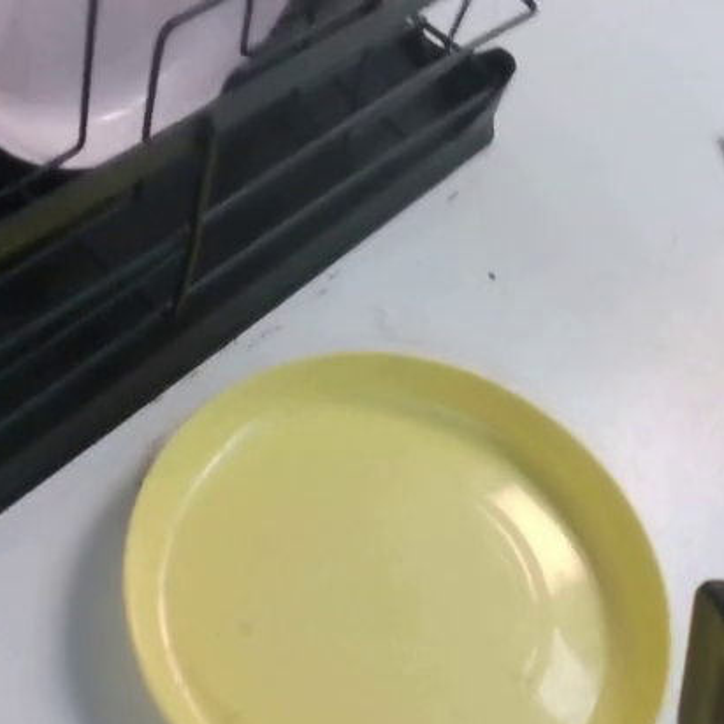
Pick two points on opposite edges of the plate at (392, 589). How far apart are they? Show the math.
Real size ≈ 17.8 cm
Edges: (123, 598), (665, 598)
Size in pixels = 665 - 123 = 542 px
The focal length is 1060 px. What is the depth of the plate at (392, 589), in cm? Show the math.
Distance from the camera = focal length · real size / size in pixels = 1060 · 17.8 / 542 = 34.8 cm
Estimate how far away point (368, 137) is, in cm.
45.8
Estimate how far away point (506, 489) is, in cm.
38.8
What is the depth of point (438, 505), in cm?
37.9
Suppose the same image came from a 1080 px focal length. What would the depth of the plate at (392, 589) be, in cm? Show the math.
Distance from the camera = focal length · real size / size in pixels = 1080 · 17.8 / 542 = 35.5 cm
